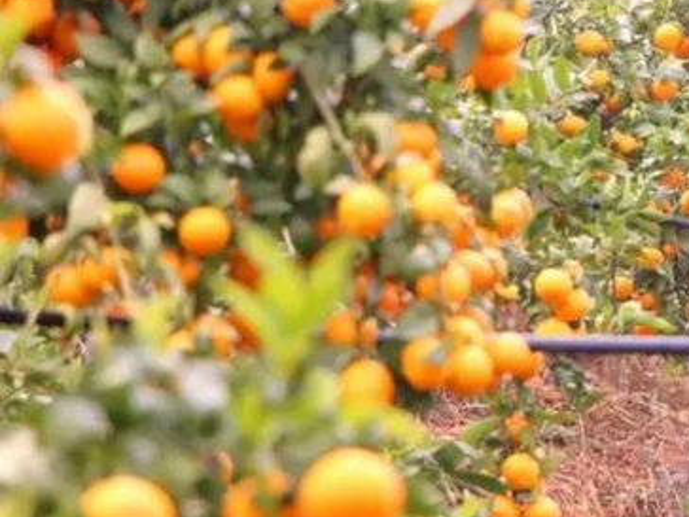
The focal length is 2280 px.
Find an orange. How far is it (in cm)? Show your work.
Location: (351, 495)
Endpoints: (296, 502), (404, 487)
Apparent size = √((404 − 296)² + (502 − 487)²) = 109 px
Real size ≈ 7.6 cm
Distance = focal length × real size / apparent size = 2280 × 7.6 / 109 = 159.0 cm
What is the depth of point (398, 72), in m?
2.108
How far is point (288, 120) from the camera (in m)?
2.113
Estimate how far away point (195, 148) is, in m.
2.106
